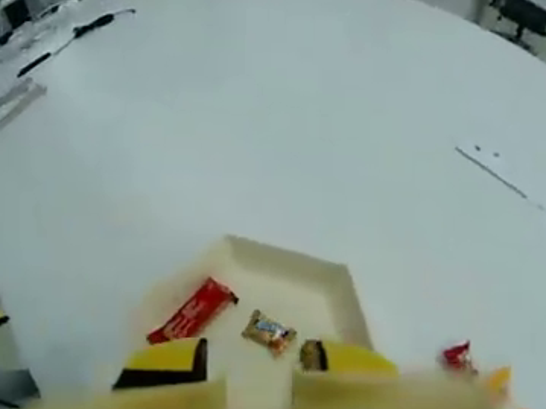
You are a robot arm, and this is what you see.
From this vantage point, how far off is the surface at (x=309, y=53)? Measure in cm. ~53.8 cm
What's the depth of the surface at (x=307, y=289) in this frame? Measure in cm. ~28.1 cm
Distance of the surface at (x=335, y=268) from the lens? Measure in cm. ~26.6 cm
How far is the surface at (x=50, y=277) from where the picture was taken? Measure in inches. ~11.8 in
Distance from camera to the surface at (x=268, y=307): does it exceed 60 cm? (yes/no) no
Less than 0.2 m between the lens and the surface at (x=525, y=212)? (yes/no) no
